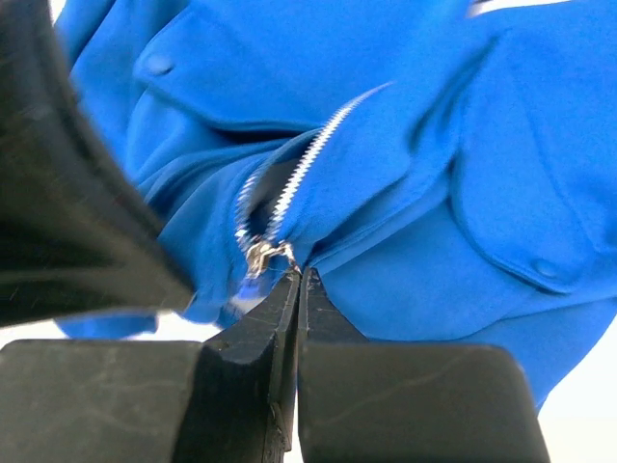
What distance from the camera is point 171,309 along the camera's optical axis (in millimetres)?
154

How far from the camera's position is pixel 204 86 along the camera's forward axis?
9.62 inches

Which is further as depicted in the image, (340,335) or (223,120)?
(223,120)

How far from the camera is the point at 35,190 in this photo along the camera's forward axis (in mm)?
100

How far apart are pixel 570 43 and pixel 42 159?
29.2cm

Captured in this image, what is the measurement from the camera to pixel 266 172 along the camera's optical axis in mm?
143

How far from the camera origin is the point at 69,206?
4.17 inches

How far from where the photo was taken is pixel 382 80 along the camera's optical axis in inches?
10.70

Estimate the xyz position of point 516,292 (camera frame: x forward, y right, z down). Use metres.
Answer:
(0.251, 0.133, 0.043)

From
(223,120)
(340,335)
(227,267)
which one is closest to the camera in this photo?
(340,335)

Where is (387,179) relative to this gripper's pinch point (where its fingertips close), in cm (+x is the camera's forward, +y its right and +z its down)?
(2.1, 3.7, -4.1)

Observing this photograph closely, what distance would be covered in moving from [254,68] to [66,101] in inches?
7.17

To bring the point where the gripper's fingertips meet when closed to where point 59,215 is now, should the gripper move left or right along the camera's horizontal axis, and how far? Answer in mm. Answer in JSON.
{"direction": "left", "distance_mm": 69}

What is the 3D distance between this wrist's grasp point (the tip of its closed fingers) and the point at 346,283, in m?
0.110

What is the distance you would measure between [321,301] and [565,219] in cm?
22.9

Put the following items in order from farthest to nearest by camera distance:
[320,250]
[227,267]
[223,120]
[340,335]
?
1. [223,120]
2. [320,250]
3. [227,267]
4. [340,335]

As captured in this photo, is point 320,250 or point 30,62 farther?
point 320,250

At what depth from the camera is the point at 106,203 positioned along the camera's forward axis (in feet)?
0.367

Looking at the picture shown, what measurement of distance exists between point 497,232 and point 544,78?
103 millimetres

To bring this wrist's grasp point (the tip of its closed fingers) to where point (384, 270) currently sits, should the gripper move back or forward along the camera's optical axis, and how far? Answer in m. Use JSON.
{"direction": "forward", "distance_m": 0.105}

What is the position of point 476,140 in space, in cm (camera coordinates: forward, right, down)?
(23.1, 9.8, -5.4)

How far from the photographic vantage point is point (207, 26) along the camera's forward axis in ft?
0.852

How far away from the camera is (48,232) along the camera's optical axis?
0.111 meters

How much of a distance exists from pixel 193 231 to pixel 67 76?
6.3 centimetres

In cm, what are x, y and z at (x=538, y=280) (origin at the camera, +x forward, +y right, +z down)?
(24.5, 14.5, 3.4)

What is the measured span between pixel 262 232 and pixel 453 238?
0.530 ft

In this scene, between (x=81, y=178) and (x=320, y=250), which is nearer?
(x=81, y=178)
